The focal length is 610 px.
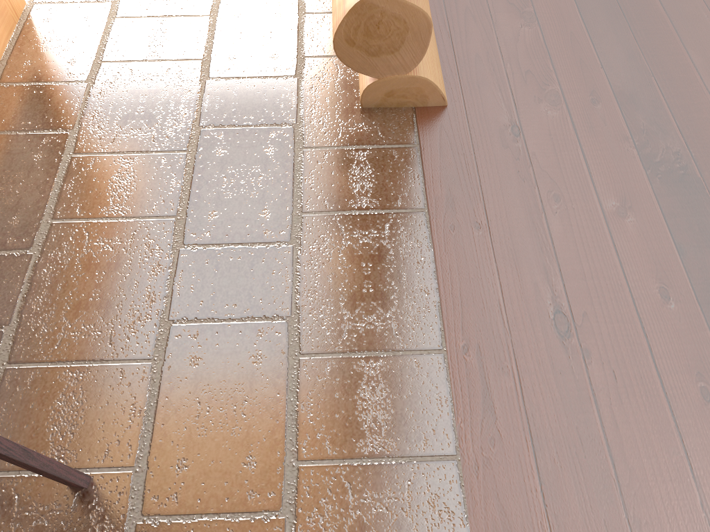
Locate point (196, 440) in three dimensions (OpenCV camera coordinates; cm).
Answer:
(-41, 45, 160)

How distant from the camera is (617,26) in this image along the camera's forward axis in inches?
102

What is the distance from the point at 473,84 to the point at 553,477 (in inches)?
59.2

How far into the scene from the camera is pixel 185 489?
5.01 ft

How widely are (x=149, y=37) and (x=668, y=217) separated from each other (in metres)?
2.12

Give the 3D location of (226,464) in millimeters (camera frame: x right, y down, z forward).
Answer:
(-327, 504, 1561)

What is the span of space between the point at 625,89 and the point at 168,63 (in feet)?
5.91

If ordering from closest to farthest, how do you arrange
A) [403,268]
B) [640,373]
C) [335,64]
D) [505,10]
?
[640,373] → [403,268] → [335,64] → [505,10]

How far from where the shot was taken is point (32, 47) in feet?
8.31

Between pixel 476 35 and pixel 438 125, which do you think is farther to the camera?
pixel 476 35

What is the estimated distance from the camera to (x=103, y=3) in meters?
2.71

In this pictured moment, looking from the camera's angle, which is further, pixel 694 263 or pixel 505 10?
pixel 505 10

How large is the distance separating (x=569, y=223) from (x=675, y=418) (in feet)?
2.21

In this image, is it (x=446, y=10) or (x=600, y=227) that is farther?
(x=446, y=10)

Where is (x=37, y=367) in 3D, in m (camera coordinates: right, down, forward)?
(-0.89, 0.28, 1.72)

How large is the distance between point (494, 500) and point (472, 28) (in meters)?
1.92

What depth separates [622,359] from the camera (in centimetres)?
172

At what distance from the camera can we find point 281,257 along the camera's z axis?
193 cm

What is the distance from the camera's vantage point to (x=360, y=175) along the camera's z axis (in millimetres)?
2122

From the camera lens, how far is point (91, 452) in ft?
5.18

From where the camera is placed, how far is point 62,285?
6.13 feet

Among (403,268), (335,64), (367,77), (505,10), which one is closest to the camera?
(403,268)

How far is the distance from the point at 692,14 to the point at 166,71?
2233mm
